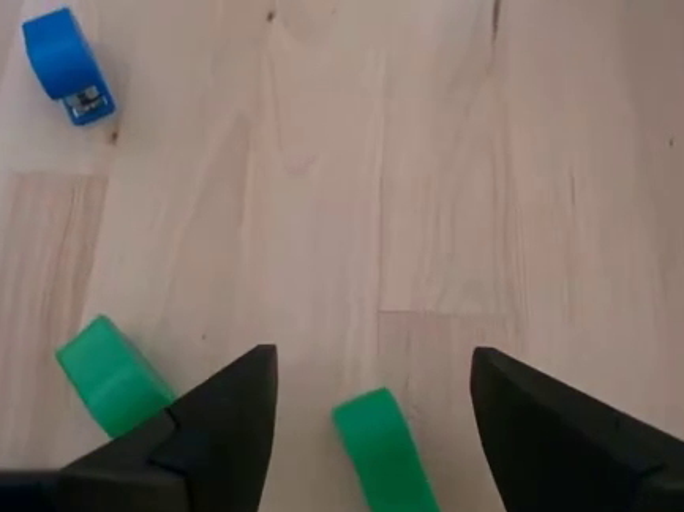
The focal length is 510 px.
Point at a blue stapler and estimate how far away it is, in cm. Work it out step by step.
Location: (59, 52)
Endpoints: (40, 82), (92, 55)
Size in pixels = √((92 − 40)² + (82 − 55)²) = 59 px
Real size ≈ 1.9 cm
Distance = focal length × real size ÷ size in pixels = 510 × 1.9 ÷ 59 = 16.4 cm
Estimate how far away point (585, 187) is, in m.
0.177
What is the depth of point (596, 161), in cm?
17.9
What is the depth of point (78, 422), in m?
0.152
